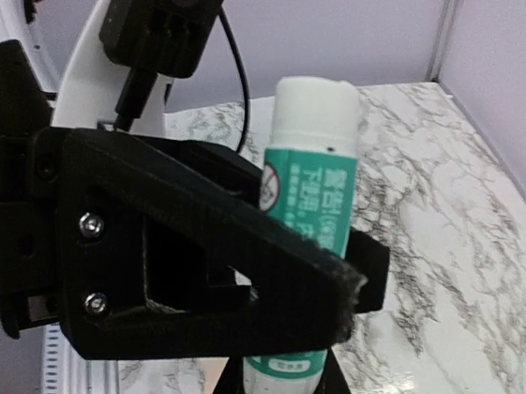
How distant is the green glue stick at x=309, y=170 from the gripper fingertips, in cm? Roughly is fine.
7cm

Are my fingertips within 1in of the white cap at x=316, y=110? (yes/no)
No

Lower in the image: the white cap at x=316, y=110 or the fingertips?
The fingertips

